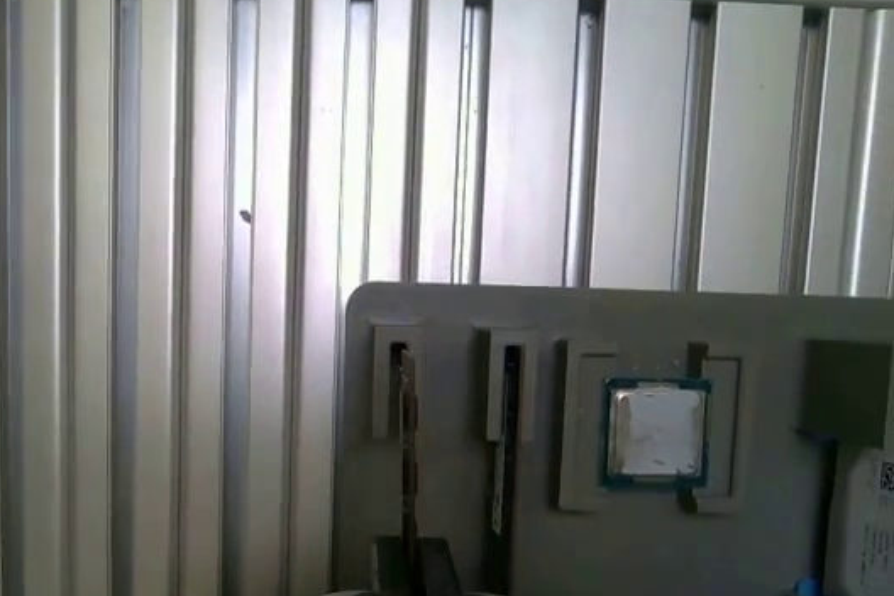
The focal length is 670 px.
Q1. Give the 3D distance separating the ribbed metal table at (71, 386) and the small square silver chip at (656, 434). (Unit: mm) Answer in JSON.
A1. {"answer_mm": 201}

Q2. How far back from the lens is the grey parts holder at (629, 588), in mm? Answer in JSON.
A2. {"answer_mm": 238}

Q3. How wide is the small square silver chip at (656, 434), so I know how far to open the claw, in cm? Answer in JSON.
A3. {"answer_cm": 3.5}

